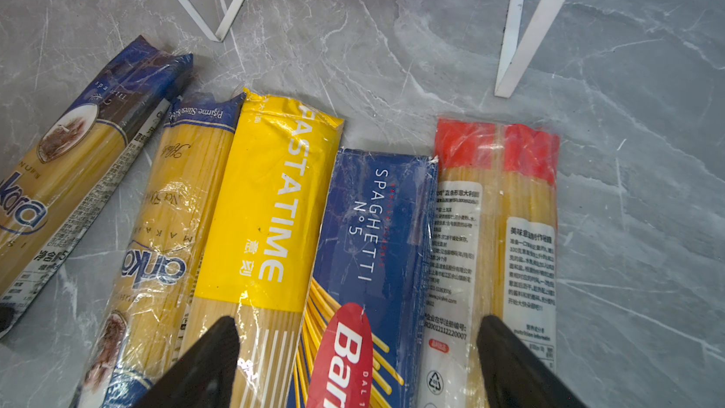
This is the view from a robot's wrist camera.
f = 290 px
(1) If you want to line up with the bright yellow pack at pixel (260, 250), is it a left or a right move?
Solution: left
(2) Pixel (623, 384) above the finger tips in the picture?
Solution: no
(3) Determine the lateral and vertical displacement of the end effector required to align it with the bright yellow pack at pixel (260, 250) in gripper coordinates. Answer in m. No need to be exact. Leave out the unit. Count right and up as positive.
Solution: (-0.07, -0.05)
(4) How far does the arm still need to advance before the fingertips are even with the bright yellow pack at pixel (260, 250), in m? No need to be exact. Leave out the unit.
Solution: 0.09
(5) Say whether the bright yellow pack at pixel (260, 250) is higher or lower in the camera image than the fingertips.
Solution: higher
